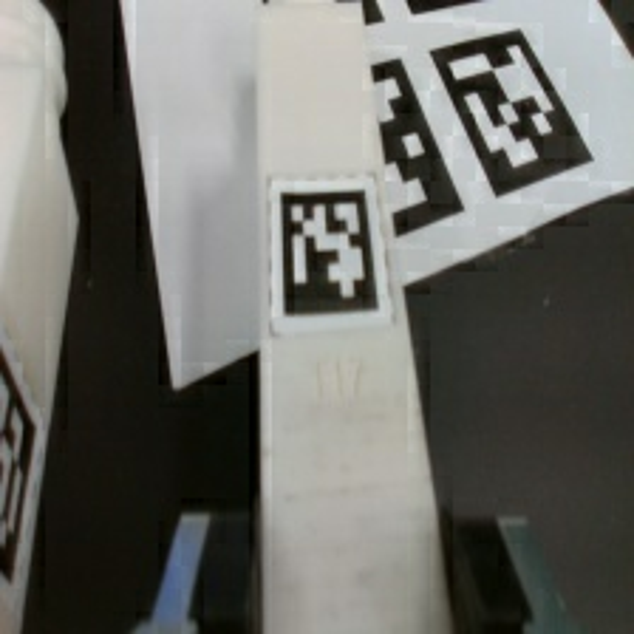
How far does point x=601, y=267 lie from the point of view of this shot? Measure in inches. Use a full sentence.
In camera coordinates, point x=601, y=267 has a depth of 6.0 inches.
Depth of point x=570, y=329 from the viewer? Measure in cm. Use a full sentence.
Point x=570, y=329 sits 14.0 centimetres from the camera.
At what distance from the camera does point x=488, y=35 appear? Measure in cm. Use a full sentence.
Point x=488, y=35 has a depth from the camera of 19.1 centimetres.
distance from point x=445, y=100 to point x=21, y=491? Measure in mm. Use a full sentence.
The segment joining point x=445, y=100 and point x=21, y=491 has a length of 151 millimetres.
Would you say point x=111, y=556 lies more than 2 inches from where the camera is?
Yes.
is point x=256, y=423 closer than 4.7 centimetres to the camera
No.
